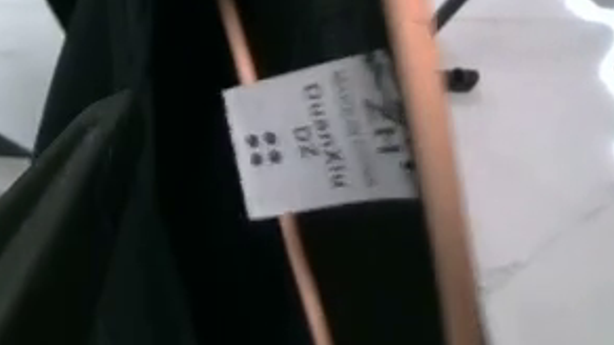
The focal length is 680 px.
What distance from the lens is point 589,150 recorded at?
1.331 metres

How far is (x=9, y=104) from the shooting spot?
1057 mm

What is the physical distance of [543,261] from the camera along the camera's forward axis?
1.242 metres

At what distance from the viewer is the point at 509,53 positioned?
4.417 ft

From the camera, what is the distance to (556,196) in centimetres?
128.5

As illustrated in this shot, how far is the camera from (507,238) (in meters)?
1.235

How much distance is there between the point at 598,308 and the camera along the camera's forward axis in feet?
4.097

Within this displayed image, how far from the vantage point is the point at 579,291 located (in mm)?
1248

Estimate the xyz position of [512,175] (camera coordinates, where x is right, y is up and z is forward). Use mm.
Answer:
(391, -5, 1270)

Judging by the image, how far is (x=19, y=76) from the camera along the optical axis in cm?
107.1
